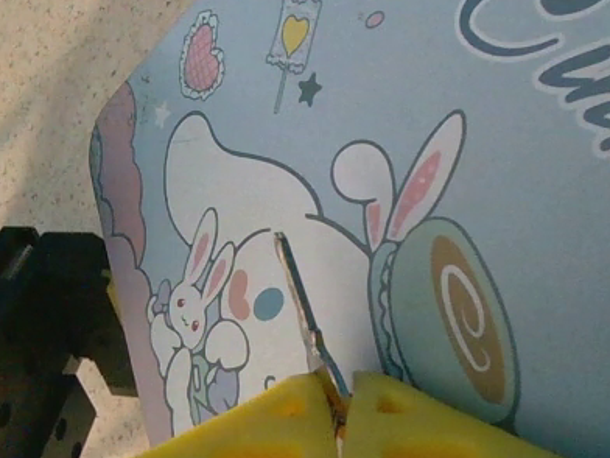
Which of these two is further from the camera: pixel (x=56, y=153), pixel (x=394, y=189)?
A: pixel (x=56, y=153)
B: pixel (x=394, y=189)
A
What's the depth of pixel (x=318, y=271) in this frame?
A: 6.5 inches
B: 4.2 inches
B
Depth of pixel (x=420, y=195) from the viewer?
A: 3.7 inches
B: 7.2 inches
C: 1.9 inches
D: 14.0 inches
A
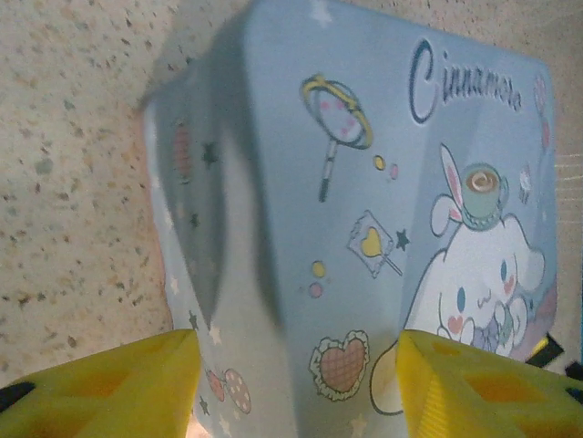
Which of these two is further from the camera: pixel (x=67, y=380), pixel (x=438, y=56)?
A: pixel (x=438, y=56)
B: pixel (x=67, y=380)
A
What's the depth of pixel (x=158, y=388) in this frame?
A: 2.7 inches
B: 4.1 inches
A
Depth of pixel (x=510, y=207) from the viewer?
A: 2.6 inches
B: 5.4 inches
B
